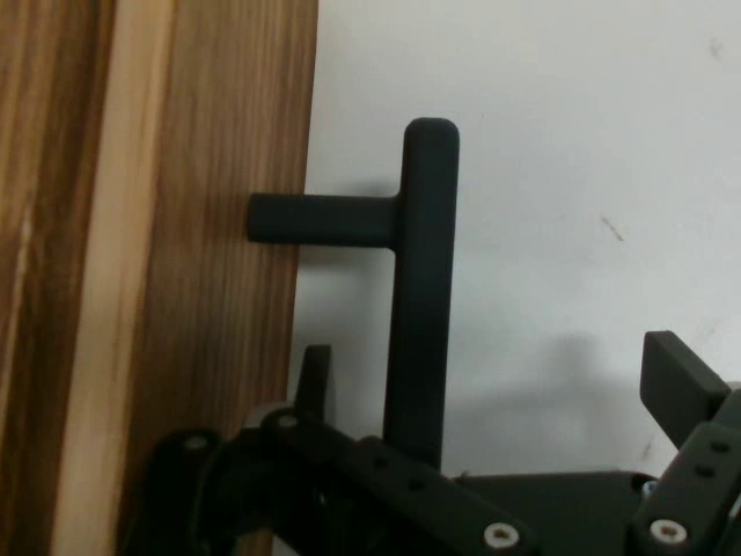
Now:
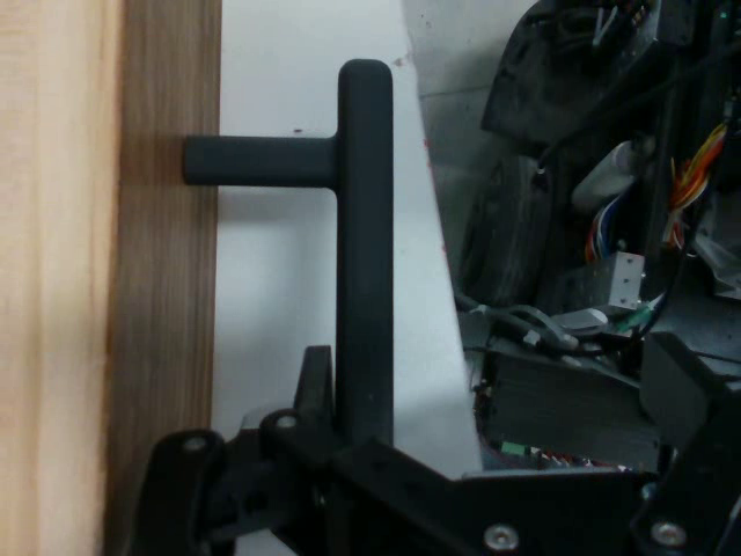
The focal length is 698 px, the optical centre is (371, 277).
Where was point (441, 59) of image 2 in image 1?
out of view
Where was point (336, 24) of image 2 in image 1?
out of view
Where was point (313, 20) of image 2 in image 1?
out of view
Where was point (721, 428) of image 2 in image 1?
on the gripper
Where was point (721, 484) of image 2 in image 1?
on the gripper
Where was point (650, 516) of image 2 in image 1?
on the gripper
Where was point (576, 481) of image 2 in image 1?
on the gripper
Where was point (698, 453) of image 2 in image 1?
on the gripper
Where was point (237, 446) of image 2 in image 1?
on the gripper
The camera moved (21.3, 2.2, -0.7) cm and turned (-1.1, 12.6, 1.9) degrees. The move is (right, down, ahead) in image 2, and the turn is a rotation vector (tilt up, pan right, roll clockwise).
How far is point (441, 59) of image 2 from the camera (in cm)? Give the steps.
In image 1: out of view, so can't triangulate
Depth ≈ 88.6 cm
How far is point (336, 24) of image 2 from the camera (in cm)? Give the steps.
In image 1: out of view, so can't triangulate
Depth ≈ 25.7 cm
